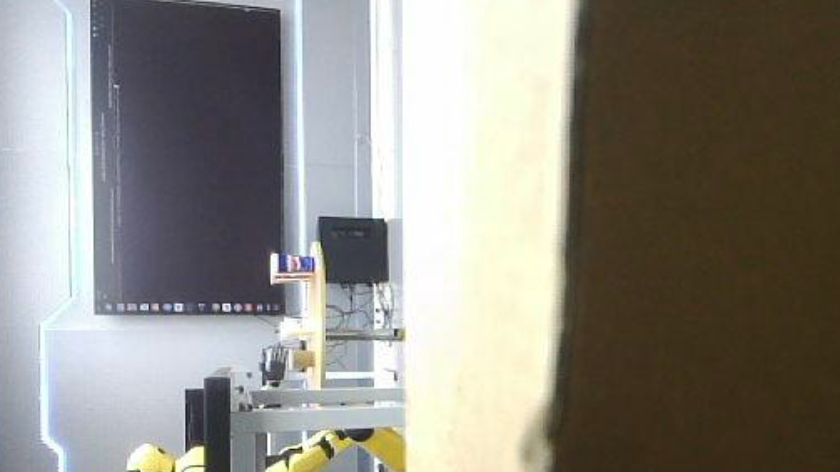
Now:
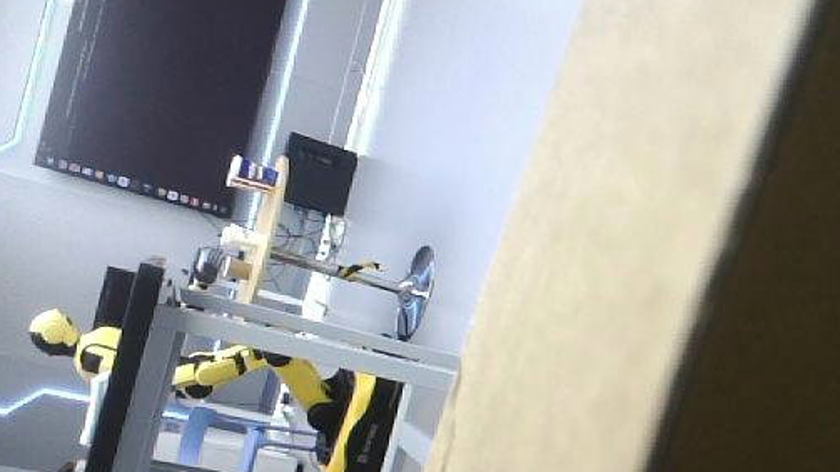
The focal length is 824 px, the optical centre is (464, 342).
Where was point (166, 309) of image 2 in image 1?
[240, 415]
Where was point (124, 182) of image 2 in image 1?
[180, 308]
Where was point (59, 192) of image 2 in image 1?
[124, 334]
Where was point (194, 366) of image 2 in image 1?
[285, 461]
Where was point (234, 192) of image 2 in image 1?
[282, 288]
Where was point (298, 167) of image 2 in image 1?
[333, 247]
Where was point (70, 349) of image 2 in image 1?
out of view
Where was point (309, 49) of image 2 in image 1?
[314, 135]
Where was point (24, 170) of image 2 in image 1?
[88, 323]
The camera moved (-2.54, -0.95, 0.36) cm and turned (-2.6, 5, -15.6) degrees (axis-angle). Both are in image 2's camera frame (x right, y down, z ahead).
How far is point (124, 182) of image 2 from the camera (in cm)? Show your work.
Same point in image 1: (180, 308)
Lens distortion: small
With the camera's turn undone = (180, 308) rotated by (2.6, -5, 15.6) degrees = (122, 181)
Disparity in x = 122 - 124 = -2 px, too small to triangulate
Depth ≈ 543.2 cm
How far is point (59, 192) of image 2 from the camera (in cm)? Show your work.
Same point in image 1: (124, 334)
Lens distortion: small
With the camera's turn undone = (124, 334) rotated by (2.6, -5, 15.6) degrees = (57, 191)
Disparity in x = 57 - 59 = -2 px, too small to triangulate
Depth ≈ 535.3 cm
